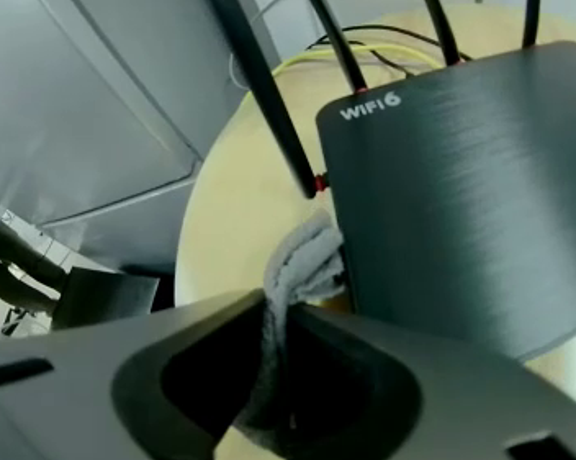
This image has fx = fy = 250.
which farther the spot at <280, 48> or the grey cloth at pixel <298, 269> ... the spot at <280, 48>
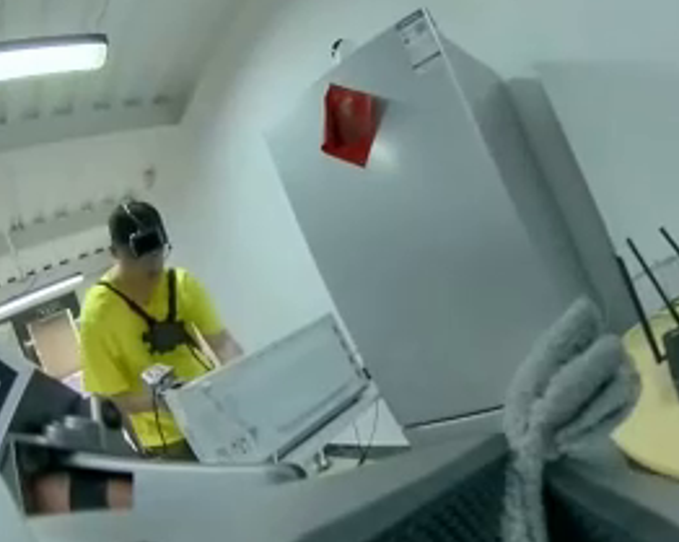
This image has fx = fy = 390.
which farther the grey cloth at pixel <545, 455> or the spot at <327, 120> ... the spot at <327, 120>
